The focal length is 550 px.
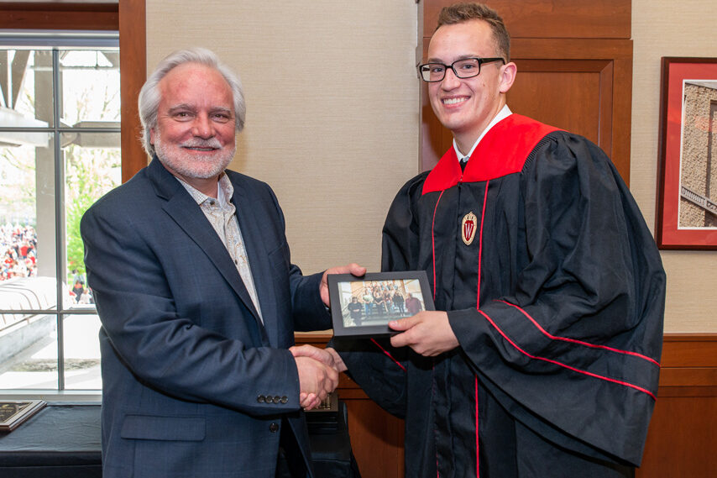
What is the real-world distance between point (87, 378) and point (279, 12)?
2.27m

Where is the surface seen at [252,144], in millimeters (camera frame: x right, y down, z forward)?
(-534, -473, 2746)

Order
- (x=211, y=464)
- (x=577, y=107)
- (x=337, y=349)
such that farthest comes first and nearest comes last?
(x=577, y=107), (x=337, y=349), (x=211, y=464)

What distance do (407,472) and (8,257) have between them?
97.8 inches

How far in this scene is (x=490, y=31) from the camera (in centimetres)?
173

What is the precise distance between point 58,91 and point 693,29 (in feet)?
10.9

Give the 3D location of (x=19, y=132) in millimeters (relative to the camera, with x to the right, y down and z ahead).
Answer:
(-1841, -579, 2967)

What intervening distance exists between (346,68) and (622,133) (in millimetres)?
1368

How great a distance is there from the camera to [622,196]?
5.46 ft

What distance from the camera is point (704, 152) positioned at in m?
2.71

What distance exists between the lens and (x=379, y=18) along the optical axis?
8.91 feet

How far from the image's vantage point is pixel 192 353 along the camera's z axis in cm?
151

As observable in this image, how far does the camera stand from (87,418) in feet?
8.03

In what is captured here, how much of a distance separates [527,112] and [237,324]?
171 cm

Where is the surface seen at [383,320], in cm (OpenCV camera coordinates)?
(7, 24, 163)

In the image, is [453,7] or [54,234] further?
[54,234]

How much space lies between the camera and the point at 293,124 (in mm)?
2738

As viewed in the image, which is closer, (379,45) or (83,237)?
(83,237)

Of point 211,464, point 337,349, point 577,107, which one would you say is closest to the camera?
point 211,464

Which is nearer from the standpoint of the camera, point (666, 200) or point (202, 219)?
point (202, 219)

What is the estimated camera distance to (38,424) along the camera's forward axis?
238 cm

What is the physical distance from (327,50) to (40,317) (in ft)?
7.05

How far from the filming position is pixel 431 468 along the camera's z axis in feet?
5.92
